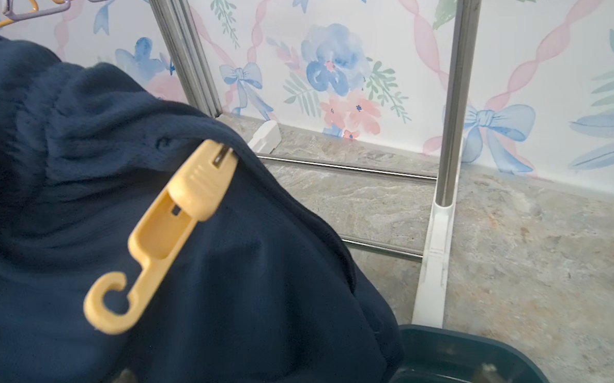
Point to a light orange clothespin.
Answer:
[170,227]

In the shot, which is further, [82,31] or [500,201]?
[82,31]

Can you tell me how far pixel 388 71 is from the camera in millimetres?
652

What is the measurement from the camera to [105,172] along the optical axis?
128 millimetres

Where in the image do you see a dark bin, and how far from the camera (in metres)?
(508, 366), 0.336 metres

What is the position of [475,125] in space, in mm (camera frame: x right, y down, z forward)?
(301, -110, 619)

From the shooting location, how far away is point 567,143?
0.552 m

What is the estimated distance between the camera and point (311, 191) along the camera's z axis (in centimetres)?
64.3

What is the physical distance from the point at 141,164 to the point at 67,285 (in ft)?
0.244

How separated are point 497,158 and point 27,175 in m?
0.674

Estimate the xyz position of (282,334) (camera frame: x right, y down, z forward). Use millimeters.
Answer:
(-14, 75, 193)

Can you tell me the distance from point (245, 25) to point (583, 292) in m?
0.754

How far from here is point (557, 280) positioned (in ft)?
1.450

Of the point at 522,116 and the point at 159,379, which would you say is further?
the point at 522,116

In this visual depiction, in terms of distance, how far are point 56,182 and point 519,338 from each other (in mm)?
462

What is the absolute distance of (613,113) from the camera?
496mm

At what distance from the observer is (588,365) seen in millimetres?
367

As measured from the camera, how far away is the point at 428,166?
64.8cm
